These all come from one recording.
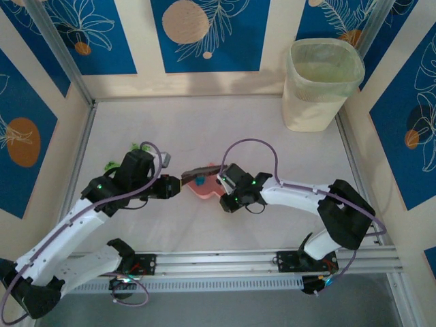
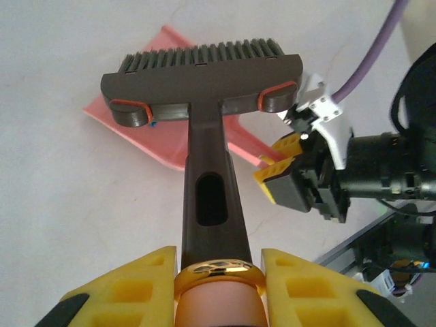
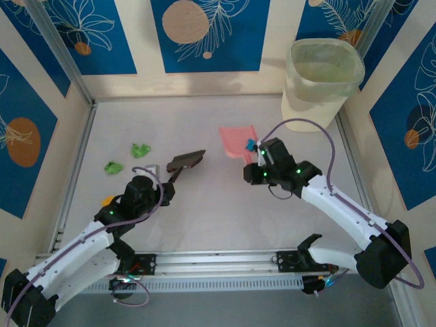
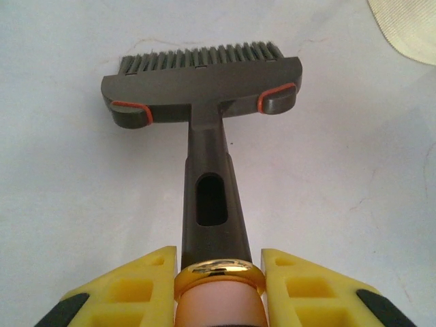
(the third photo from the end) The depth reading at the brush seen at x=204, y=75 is 18.4 cm.
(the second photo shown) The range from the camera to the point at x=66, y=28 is 26.4 cm.
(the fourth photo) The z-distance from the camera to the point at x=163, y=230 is 20.8 cm.
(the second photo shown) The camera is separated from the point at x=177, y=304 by 7.9 cm.
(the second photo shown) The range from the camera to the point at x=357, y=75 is 17.1 cm.
